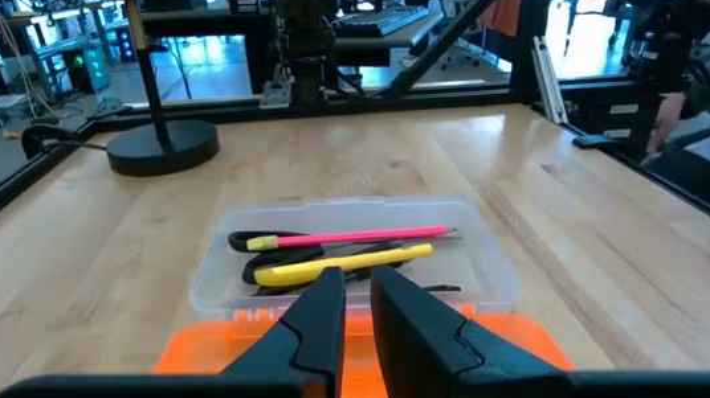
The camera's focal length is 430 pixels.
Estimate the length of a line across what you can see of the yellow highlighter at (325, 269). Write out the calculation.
Real span ≈ 14.4 cm
Endpoints: (256, 280), (430, 253)
Span in the image = √((430 − 256)² + (280 − 253)²) = 176 px
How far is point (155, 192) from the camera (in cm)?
51.6
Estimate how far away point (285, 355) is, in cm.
6.3
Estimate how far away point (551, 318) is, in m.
0.298
